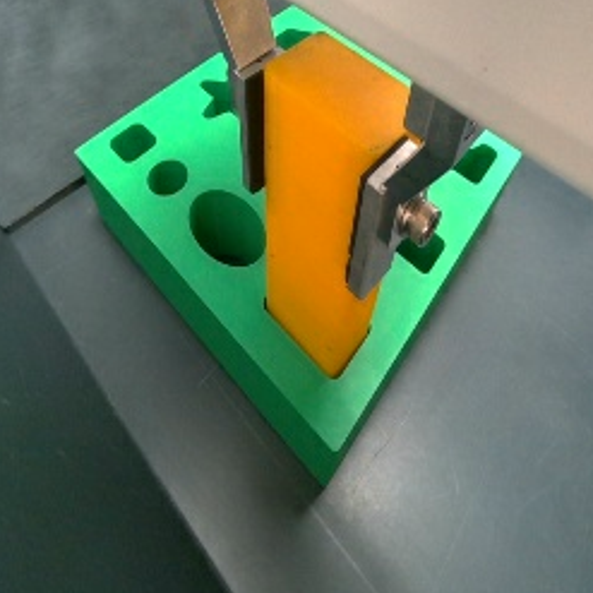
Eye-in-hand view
closer to camera: the spot at pixel <522, 337> or the spot at pixel <102, 478>?
the spot at pixel <102, 478>
Which object, the spot at pixel <366, 183> or the spot at pixel <474, 351>, has more distance to the camera?
the spot at pixel <474, 351>
Estimate the camera's range to the spot at pixel <80, 8>.
298 mm
Distance, the spot at pixel <102, 478> to the spot at pixel <366, 183>?
149 mm
What's the z-distance of the spot at pixel <22, 332> from the camera?
194 mm
